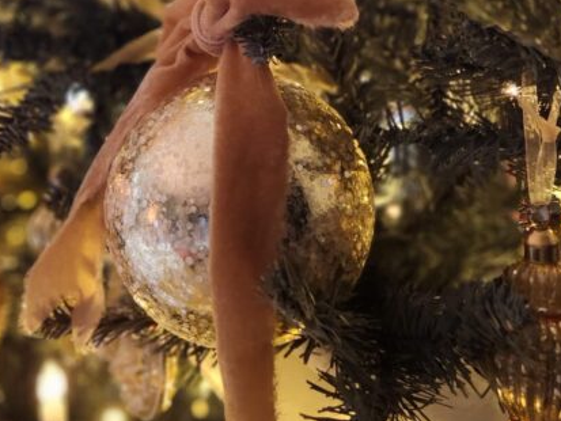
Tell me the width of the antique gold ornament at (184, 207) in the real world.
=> 0.091 metres
